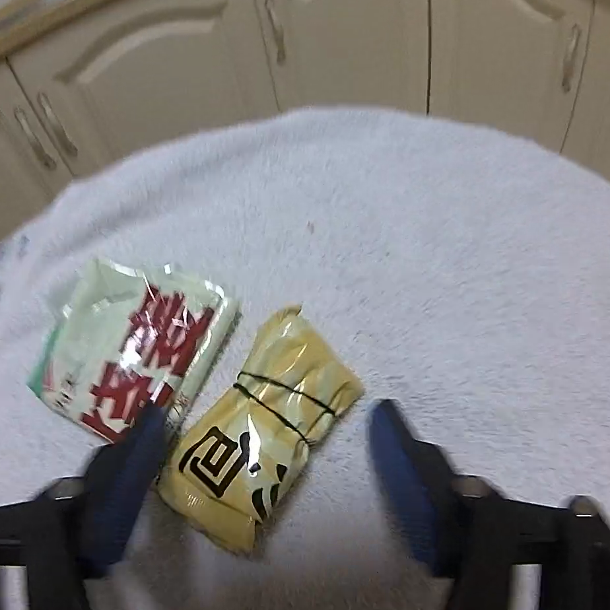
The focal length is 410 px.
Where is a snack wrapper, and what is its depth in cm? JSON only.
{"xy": [242, 456], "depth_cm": 10.3}
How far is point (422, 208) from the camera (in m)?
0.166
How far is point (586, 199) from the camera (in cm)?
15.2
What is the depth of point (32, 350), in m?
0.164
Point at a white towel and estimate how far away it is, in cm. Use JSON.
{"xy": [546, 334], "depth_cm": 12.4}
